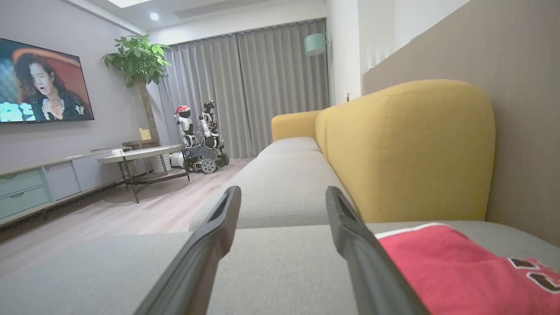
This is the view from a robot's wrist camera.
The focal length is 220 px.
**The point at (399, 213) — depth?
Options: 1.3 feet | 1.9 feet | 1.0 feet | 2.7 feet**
1.9 feet

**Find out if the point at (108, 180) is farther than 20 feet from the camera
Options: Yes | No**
No

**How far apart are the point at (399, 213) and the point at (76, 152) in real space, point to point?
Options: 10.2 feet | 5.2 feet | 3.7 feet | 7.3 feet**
10.2 feet

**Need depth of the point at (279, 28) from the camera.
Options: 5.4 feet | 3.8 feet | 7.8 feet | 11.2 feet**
11.2 feet

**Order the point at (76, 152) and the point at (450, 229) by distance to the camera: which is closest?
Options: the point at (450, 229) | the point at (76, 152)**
the point at (450, 229)

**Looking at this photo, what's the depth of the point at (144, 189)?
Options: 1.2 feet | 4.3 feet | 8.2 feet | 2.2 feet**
8.2 feet

